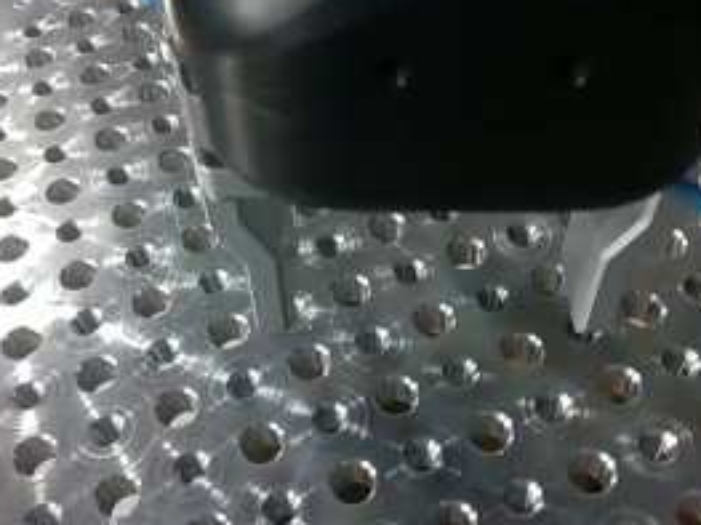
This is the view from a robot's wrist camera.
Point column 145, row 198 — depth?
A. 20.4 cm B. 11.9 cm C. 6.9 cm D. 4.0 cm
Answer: A.
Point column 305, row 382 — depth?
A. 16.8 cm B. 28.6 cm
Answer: A.
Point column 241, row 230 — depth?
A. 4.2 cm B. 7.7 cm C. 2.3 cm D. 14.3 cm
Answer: D.
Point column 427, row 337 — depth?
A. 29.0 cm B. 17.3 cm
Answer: B.
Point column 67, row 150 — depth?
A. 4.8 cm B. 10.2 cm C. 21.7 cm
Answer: C.
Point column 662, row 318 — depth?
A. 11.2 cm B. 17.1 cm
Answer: B.
